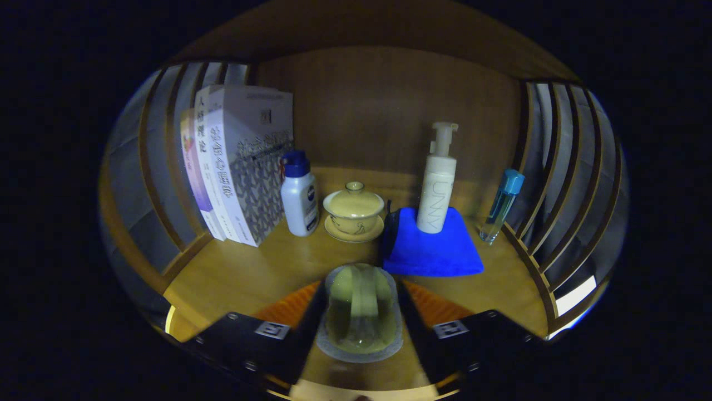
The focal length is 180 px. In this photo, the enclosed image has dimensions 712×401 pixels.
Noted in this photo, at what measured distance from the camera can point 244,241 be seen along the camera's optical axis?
9.05 inches

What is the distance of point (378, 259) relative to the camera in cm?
22.6

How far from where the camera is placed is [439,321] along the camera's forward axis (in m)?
0.07

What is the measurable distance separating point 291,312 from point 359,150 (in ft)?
0.92

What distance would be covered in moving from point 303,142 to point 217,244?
9.91 inches

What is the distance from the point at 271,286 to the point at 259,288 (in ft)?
0.05

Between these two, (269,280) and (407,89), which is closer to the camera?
(269,280)

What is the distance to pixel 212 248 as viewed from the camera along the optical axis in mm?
212

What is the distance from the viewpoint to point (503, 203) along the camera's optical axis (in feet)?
0.70

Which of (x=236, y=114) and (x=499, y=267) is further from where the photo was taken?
(x=499, y=267)

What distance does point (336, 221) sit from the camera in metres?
0.23

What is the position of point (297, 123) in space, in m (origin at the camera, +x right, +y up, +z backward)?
(-0.112, 0.171, -0.278)

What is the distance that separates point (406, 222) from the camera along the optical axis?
10.78 inches

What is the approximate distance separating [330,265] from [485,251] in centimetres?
23.7

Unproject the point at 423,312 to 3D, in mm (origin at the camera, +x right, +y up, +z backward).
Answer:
(37, -71, -86)

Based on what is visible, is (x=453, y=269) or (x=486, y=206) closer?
(x=453, y=269)

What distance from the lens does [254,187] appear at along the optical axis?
21.5 cm

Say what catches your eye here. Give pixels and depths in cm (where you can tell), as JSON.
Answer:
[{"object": "white pump bottle", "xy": [437, 189], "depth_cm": 22.5}, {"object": "wooden countertop", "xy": [261, 273], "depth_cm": 19.1}, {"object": "clear glass cup", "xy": [361, 314]}, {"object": "slatted side wall", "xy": [562, 184]}, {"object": "saucer", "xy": [355, 238], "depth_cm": 24.3}, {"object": "folded blue cloth", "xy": [431, 250], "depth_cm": 21.7}]
